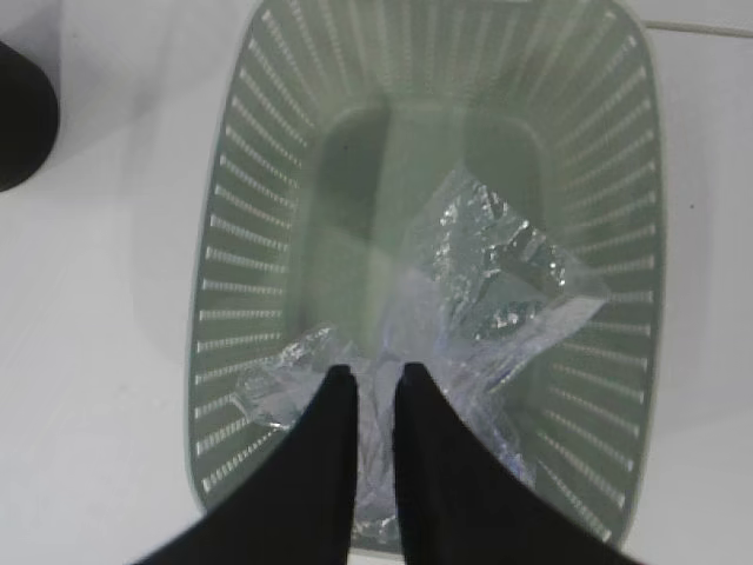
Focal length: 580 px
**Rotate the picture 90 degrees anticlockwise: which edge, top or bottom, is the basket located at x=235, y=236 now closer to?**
bottom

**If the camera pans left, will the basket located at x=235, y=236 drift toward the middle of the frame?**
yes

